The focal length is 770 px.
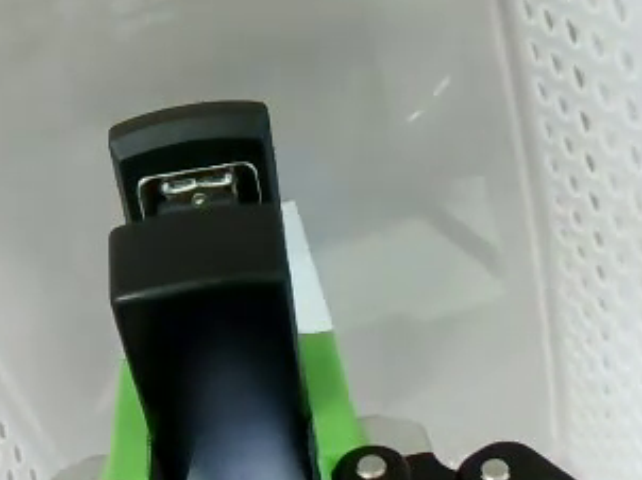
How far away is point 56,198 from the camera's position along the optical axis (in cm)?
20.4

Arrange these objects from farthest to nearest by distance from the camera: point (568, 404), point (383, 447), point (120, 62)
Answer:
point (568, 404) > point (120, 62) > point (383, 447)

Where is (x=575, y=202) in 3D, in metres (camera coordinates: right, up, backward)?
(0.071, 0.009, -0.209)

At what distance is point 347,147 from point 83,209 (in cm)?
7.6

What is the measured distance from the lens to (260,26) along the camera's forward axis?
195 mm

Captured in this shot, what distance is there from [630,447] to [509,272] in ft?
0.226

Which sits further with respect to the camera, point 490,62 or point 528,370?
point 528,370

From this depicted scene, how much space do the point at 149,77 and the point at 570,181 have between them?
11.9cm

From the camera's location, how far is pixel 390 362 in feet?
0.834

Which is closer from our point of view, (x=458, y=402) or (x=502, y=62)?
(x=502, y=62)

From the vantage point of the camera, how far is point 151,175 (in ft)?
0.463

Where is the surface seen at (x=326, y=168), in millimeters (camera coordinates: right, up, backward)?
(2, 20, -218)

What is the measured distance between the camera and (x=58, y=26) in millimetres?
183

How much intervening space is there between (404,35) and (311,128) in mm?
37

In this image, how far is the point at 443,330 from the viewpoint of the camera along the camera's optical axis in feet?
0.832

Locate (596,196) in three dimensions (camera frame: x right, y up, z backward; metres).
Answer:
(0.075, 0.011, -0.199)

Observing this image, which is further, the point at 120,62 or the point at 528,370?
the point at 528,370

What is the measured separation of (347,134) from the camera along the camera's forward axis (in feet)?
0.704

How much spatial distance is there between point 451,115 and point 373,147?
25mm

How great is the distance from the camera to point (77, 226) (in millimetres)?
209

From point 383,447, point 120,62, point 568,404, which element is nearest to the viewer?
point 383,447

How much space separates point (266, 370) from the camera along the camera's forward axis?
0.118 m
